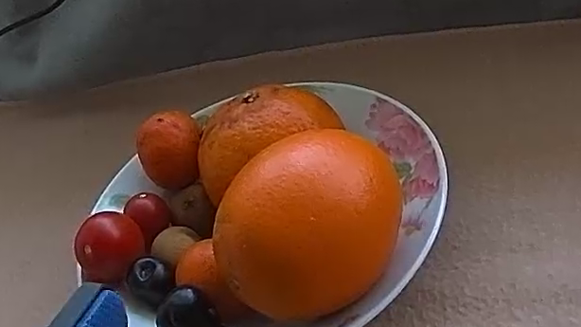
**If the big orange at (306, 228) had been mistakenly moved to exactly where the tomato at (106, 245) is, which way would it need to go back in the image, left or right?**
Right

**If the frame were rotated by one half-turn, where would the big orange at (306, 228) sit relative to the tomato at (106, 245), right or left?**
Left

